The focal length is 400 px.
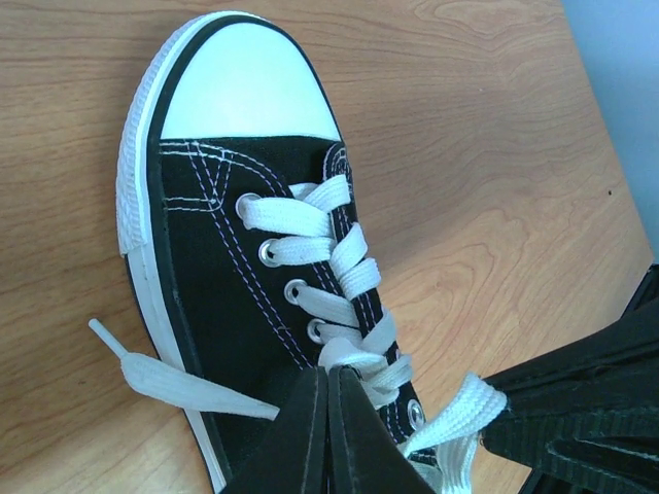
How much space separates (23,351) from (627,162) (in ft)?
2.121

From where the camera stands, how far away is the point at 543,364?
3.97 inches

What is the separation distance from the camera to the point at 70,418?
0.124 metres

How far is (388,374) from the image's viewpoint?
122mm

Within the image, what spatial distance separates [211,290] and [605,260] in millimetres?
429

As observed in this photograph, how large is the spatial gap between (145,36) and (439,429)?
179mm

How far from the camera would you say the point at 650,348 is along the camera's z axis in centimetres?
9.0

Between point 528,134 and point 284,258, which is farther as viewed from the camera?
point 528,134

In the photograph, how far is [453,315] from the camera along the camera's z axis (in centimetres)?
24.5

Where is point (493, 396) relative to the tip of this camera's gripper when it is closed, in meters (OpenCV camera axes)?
(0.041, 0.002, 0.004)

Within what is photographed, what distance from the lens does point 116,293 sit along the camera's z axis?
0.455 feet

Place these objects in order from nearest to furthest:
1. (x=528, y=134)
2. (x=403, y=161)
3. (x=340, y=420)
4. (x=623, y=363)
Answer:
(x=340, y=420)
(x=623, y=363)
(x=403, y=161)
(x=528, y=134)

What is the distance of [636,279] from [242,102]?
0.503 metres

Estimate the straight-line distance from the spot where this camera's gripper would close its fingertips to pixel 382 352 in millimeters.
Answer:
36

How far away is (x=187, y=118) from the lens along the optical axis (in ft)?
0.426

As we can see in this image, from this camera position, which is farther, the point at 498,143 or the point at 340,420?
the point at 498,143

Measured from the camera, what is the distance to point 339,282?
135mm

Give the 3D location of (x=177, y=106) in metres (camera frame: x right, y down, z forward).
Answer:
(-0.048, -0.046, 0.130)

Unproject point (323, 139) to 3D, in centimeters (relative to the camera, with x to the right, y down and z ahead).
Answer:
(-0.1, -4.1, 15.1)

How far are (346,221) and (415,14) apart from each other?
0.225 m

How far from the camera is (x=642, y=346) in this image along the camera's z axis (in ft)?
0.299

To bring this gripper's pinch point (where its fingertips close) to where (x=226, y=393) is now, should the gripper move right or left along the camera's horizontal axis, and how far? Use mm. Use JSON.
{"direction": "left", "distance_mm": 30}

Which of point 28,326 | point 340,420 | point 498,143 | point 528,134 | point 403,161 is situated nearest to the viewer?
point 340,420

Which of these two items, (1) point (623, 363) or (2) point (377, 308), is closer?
(1) point (623, 363)

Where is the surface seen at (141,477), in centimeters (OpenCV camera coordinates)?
(-6.1, 7.5, 13.2)

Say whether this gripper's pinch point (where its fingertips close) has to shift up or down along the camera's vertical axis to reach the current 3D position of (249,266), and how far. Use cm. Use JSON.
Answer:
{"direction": "up", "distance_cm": 2.9}
